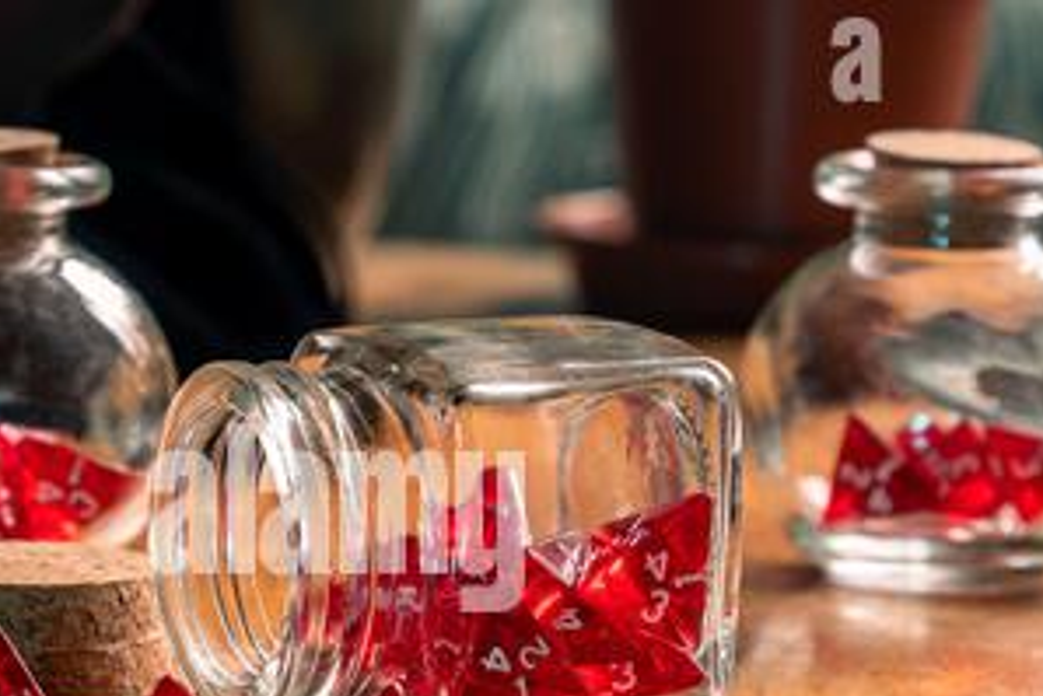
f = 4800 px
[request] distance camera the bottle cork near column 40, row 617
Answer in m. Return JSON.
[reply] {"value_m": 0.613}
